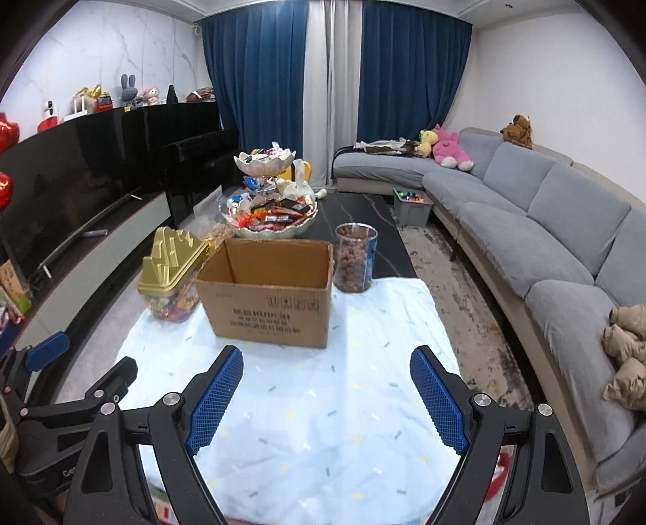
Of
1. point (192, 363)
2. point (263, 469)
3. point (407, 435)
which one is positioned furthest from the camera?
point (192, 363)

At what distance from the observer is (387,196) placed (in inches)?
79.51

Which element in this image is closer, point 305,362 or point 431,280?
point 305,362

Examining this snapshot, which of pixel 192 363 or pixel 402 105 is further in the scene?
pixel 402 105

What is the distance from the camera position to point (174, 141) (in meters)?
1.688

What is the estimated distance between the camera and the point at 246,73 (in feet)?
6.236

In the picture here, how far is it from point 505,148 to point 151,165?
2868 mm

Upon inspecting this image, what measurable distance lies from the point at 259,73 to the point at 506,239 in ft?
8.904

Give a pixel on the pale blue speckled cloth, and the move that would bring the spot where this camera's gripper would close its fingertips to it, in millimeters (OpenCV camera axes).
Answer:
[315, 424], offset (-19, 195, 216)

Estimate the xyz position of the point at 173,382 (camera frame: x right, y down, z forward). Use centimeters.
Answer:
(-29.5, 20.0, 38.1)

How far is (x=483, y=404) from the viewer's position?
6.7 cm

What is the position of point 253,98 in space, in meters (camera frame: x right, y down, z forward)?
(-0.795, -1.938, 2.097)

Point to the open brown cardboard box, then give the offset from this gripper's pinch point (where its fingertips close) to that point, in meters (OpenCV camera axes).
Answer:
[269,295], offset (-0.092, -0.009, 0.258)

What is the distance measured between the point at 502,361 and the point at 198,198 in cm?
267.4

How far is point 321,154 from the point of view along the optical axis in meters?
2.474

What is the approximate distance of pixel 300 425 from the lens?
0.343 meters

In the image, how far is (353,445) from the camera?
31.5 centimetres

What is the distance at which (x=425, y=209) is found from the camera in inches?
68.72

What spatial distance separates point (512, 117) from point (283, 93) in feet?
7.580
